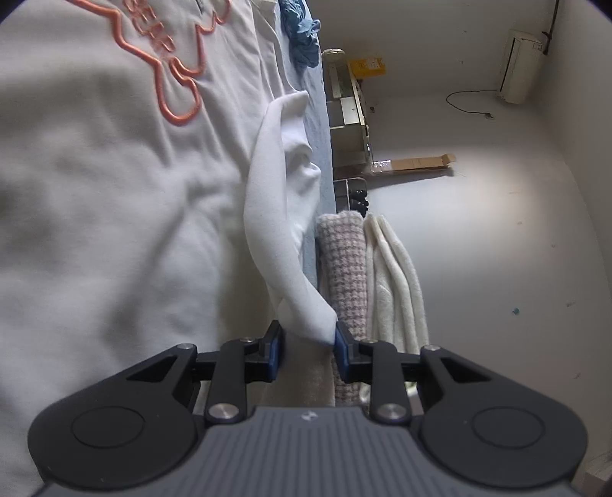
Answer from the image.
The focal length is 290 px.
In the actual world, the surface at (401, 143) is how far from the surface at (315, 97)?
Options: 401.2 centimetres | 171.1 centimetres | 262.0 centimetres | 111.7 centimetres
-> 171.1 centimetres
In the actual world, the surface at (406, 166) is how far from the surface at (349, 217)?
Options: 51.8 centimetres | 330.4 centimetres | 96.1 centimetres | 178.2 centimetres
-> 178.2 centimetres
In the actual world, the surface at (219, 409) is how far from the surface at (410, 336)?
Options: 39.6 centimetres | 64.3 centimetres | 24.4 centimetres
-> 39.6 centimetres
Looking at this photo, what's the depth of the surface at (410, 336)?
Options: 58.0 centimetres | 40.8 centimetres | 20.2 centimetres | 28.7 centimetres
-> 40.8 centimetres
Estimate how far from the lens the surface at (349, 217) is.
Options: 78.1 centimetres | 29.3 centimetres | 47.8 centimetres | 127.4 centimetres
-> 47.8 centimetres
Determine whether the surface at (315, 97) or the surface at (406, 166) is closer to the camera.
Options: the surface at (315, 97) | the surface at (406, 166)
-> the surface at (315, 97)
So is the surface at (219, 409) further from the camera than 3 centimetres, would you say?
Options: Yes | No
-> Yes
